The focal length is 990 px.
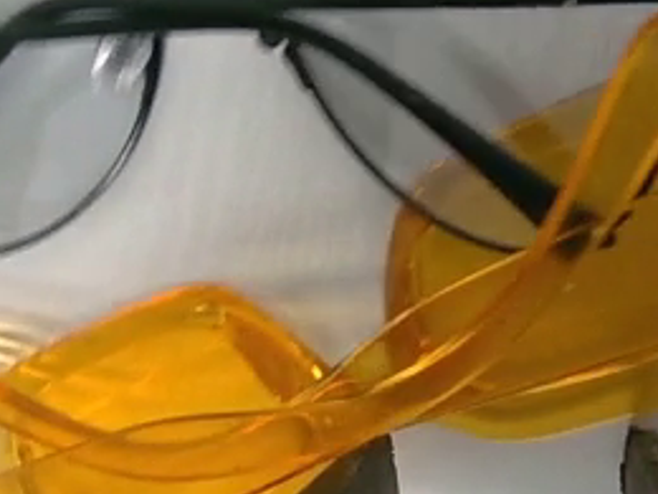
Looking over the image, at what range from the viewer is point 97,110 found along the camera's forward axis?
16.0 cm

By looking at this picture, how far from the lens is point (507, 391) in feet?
0.459

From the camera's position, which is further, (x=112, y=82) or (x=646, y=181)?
(x=112, y=82)

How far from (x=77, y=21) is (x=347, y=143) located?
43 millimetres

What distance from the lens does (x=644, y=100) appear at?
0.418 ft

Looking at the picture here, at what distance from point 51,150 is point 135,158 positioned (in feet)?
0.046

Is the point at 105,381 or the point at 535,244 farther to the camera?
the point at 105,381

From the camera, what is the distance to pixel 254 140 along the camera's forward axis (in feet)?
0.501

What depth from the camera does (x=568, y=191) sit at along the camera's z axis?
0.131m

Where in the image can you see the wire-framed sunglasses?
(216, 21)

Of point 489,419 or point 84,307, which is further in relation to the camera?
point 84,307

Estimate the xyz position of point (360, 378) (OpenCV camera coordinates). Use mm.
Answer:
(5, 20, 150)

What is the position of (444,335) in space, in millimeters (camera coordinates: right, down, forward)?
(17, 13, 143)

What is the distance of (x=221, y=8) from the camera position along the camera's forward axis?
0.148 metres

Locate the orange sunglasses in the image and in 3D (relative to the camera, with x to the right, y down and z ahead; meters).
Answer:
[466,323], at (0.020, 0.011, 0.141)

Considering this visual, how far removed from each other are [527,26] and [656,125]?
0.88 inches

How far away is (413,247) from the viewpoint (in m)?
0.146

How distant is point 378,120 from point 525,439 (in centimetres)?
5.2

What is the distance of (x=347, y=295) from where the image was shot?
0.154 m
